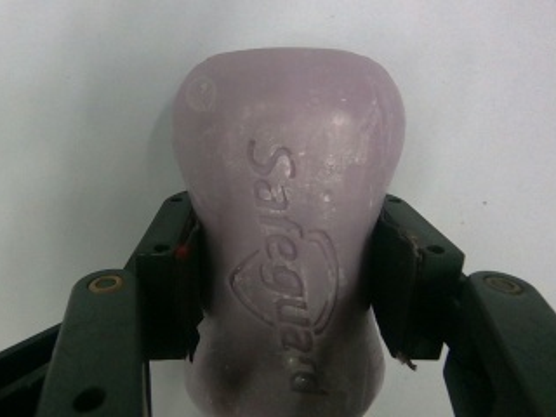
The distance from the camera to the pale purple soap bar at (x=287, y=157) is seven centimetres.
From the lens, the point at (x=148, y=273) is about seven centimetres away.
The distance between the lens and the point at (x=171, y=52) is ten centimetres.
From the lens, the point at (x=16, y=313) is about eleven centimetres away.
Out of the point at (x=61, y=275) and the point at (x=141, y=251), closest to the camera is the point at (x=141, y=251).
